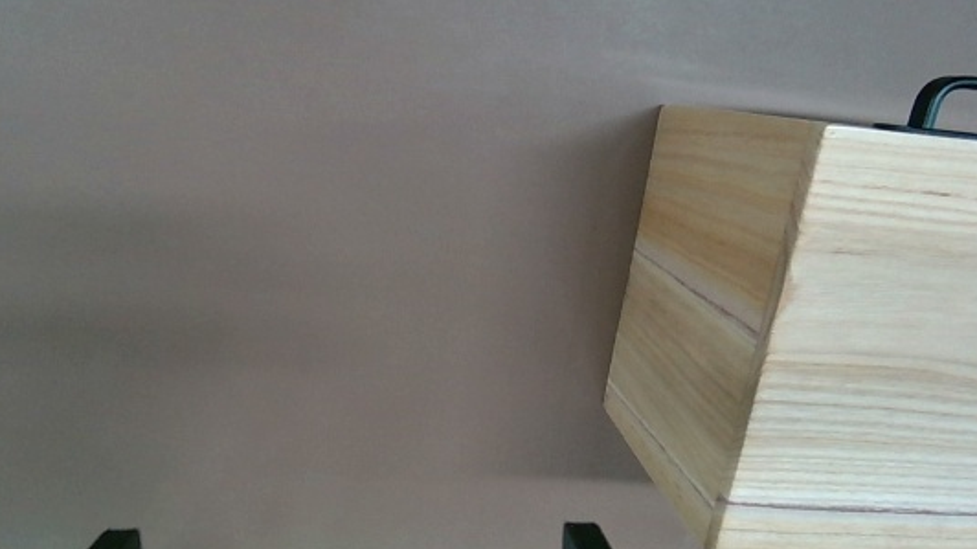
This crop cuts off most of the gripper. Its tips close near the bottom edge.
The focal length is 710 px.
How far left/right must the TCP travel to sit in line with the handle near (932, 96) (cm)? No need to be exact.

Looks like 30 centimetres right.

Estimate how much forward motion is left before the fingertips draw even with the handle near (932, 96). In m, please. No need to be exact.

I'd say 0.24 metres.

